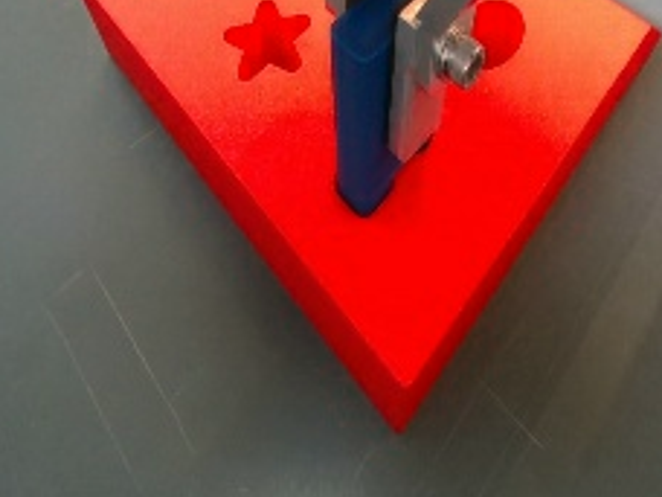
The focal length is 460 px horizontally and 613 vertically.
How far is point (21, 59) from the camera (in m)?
0.263
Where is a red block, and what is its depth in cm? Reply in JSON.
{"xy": [216, 50], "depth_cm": 19.1}
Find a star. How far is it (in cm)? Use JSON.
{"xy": [271, 39], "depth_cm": 21.1}
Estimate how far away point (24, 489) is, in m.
0.168
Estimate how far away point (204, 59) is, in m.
0.189
